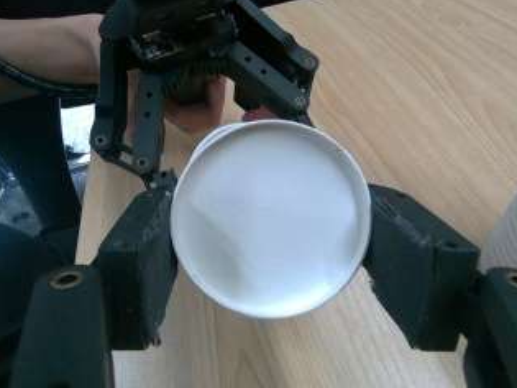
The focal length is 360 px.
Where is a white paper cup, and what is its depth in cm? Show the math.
Location: (269, 211)
Endpoints: (171, 219), (370, 219)
Size in the image = 370 − 171 = 199 px
Physical size ≈ 5.1 cm
Depth = focal length × physical size ÷ size in the image = 360 × 5.1 ÷ 199 = 9.2 cm
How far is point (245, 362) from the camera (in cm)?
18.2
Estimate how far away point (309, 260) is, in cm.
9.2
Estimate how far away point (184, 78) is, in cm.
18.3
